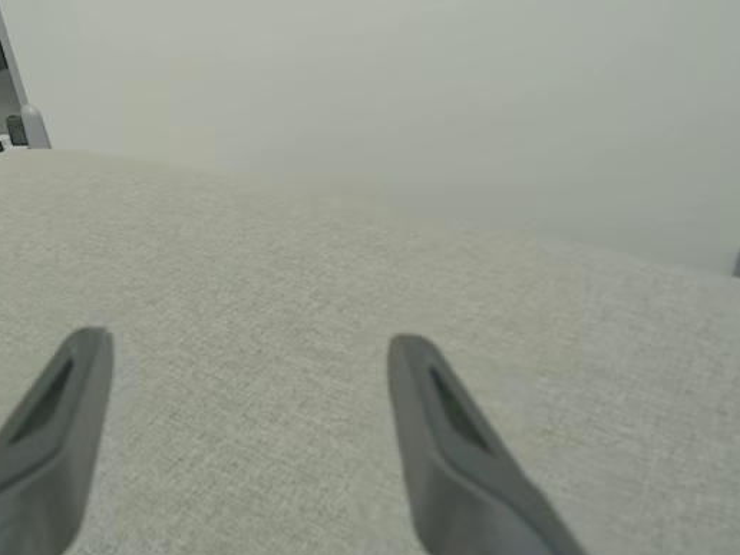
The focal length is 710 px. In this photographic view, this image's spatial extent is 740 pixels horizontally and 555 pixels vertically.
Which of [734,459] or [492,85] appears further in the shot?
[492,85]

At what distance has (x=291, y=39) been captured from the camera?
740 mm

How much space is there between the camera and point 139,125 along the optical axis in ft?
3.065

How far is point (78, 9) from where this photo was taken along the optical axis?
2.918 feet

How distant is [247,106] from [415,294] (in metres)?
0.555

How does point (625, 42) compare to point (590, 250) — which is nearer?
point (590, 250)

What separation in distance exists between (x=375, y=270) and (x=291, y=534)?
16.7 cm

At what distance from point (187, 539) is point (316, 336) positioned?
11.2cm

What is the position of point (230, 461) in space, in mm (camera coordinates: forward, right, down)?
(235, -48, 63)

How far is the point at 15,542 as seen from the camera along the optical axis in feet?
0.222

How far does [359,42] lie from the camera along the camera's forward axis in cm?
70.3

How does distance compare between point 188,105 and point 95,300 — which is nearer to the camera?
point 95,300

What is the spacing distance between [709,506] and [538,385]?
6.8cm

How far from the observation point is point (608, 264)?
367 millimetres

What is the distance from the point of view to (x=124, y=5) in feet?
2.754

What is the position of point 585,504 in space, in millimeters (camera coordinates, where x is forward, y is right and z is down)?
(220, 64, 68)

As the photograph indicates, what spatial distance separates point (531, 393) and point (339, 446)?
7.4 cm

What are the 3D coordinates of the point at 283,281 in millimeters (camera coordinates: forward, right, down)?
(340, -42, 2)

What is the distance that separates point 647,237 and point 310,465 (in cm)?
49.7

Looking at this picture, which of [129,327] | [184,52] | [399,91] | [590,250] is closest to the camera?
[129,327]

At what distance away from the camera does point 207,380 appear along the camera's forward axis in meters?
0.272

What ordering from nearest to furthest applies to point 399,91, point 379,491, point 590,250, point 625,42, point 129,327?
point 379,491 → point 129,327 → point 590,250 → point 625,42 → point 399,91

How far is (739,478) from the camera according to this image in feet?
0.755
